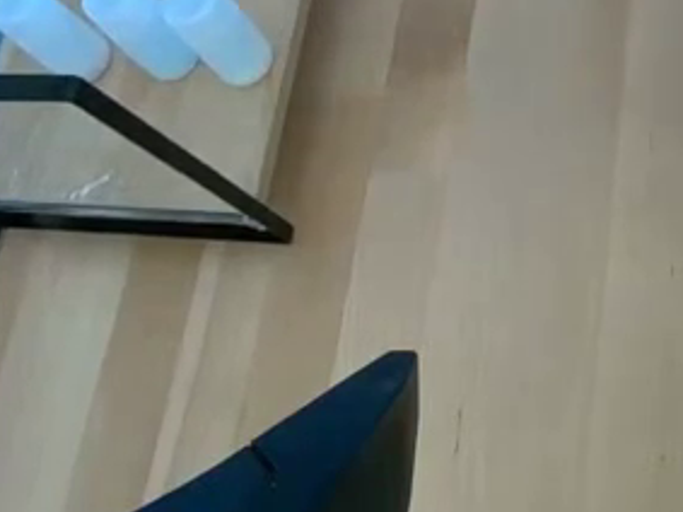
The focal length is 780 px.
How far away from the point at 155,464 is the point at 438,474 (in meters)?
0.160

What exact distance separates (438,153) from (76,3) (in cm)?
23.8

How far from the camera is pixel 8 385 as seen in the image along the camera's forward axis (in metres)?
0.505

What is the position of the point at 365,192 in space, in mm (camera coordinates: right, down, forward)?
(16, -37, 457)

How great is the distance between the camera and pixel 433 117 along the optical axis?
45.6 cm

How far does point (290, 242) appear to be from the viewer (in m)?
0.465

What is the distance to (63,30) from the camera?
1.523 ft

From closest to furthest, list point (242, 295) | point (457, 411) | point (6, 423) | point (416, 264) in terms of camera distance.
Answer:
point (457, 411) → point (416, 264) → point (242, 295) → point (6, 423)

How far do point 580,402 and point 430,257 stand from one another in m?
0.114

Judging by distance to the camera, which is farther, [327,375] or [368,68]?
[368,68]

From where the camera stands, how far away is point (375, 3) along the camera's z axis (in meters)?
0.496

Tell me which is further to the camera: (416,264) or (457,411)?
(416,264)

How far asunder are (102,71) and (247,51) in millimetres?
103

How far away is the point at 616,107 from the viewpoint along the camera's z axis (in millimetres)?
415

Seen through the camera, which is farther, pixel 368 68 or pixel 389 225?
pixel 368 68

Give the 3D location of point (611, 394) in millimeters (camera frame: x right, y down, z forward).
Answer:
(134, 69, 371)

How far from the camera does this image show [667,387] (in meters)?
0.361

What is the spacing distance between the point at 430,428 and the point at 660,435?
116 millimetres

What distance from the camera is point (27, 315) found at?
1.693 feet

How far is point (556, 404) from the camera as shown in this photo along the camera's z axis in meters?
0.380

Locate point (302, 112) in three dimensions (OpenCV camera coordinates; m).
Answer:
(-0.021, -0.088, 0.491)

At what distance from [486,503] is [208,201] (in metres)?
0.214

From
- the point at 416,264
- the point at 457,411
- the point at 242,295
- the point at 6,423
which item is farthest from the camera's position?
the point at 6,423
